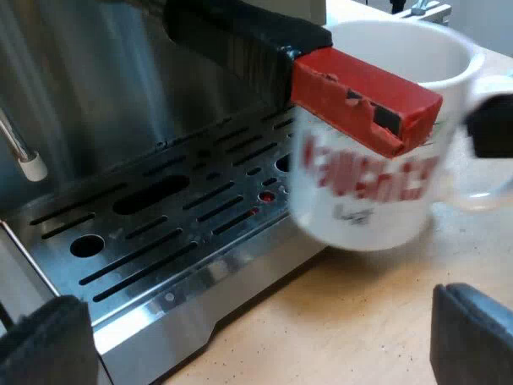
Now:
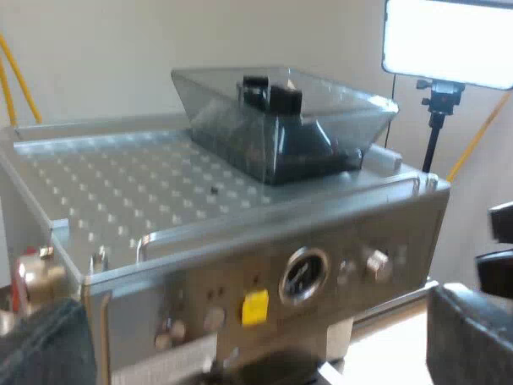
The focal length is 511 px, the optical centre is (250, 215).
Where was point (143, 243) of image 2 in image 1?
out of view
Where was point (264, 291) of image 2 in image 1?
out of view
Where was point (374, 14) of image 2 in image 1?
out of view
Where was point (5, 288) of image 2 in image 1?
out of view
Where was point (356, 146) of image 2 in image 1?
out of view
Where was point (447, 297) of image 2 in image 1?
on the gripper
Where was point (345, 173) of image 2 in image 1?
out of view
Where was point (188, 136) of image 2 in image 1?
out of view
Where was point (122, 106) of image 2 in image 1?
out of view
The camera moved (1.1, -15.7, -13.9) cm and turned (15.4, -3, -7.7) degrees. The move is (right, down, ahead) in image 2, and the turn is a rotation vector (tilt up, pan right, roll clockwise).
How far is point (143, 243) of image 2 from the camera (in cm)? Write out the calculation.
In image 1: out of view, so can't triangulate
Estimated depth ≈ 28.0 cm
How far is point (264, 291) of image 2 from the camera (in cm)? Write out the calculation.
In image 1: out of view, so can't triangulate
Estimated depth ≈ 33.5 cm
